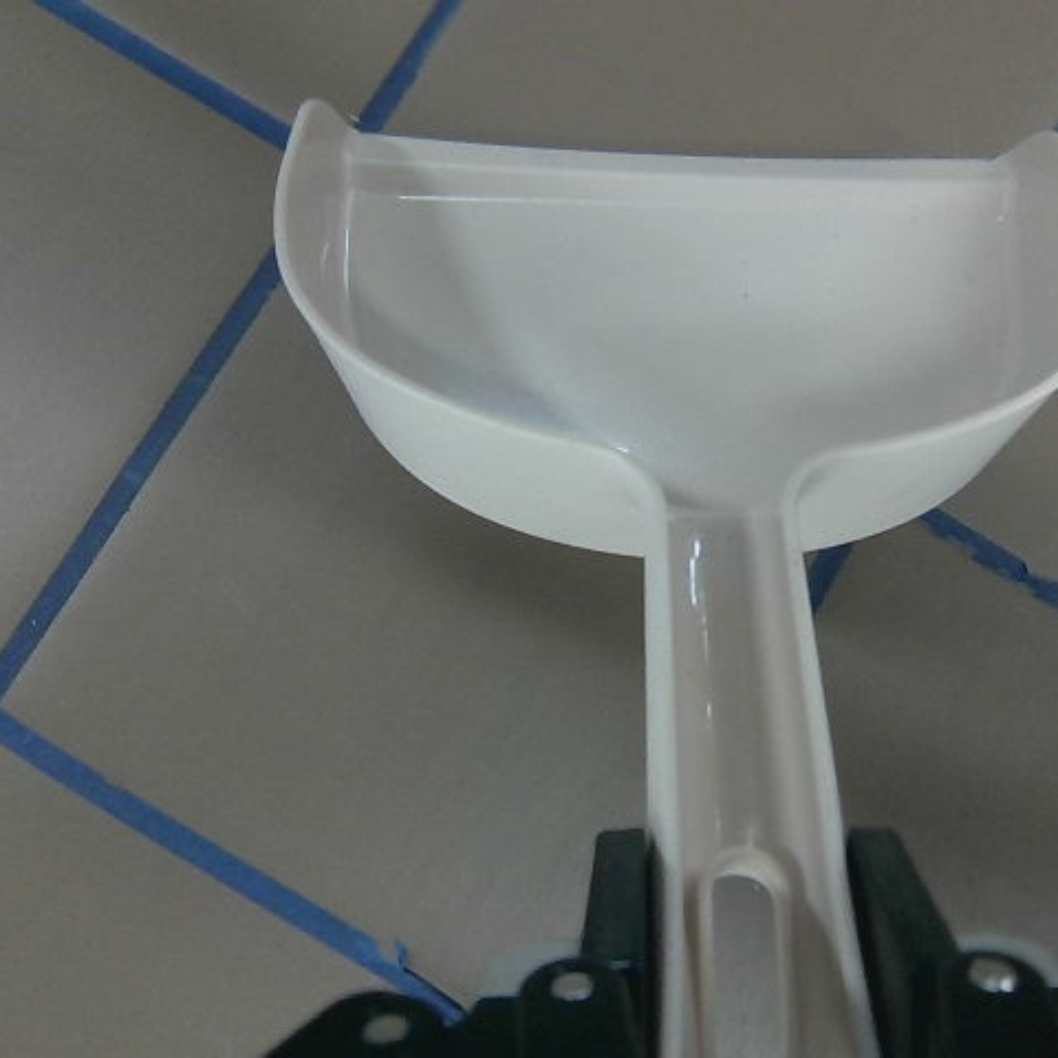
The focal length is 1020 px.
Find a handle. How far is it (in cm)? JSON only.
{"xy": [752, 638], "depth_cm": 18.2}
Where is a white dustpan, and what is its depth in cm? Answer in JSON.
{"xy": [713, 369], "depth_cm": 29.2}
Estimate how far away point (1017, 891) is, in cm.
38.2
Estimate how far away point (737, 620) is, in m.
0.19
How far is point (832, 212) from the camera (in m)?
0.31
